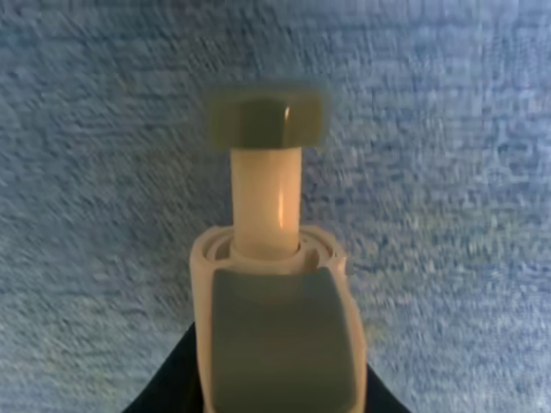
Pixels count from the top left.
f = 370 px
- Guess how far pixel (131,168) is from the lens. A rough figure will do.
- 0.11 m.
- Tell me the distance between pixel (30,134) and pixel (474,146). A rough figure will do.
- 0.12 m.
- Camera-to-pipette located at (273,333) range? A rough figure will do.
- 0.07 m.
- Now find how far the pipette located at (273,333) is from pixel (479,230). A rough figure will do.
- 0.07 m.
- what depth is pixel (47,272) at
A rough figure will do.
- 0.13 m.
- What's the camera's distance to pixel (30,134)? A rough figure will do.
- 0.11 m.
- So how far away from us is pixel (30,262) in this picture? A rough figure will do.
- 0.13 m.
